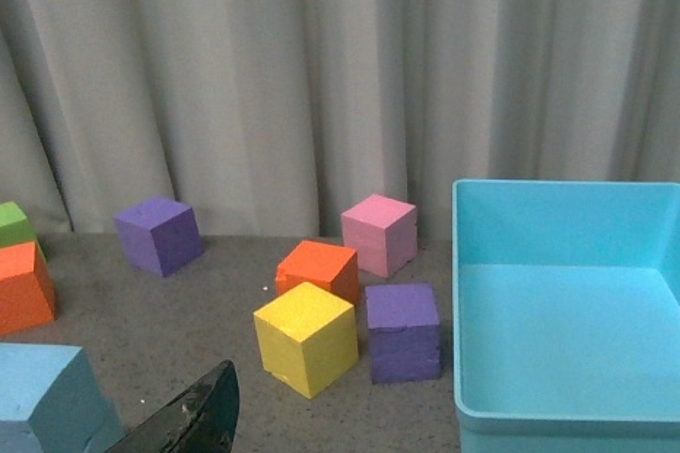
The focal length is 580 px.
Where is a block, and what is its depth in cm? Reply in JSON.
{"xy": [308, 342], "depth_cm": 44.9}
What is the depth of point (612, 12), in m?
0.59
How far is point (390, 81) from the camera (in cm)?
61.7
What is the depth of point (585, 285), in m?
0.61
